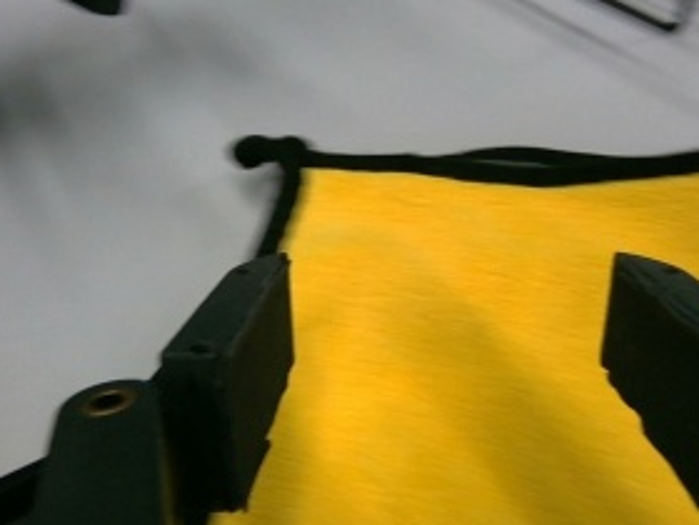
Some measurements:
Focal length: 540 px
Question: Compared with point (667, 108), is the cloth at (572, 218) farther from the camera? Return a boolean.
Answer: false

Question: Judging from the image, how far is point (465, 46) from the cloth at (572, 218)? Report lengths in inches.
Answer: about 5.0 inches

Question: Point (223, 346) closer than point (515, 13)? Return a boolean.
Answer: true

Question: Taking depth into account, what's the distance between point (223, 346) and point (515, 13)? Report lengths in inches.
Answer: about 10.5 inches

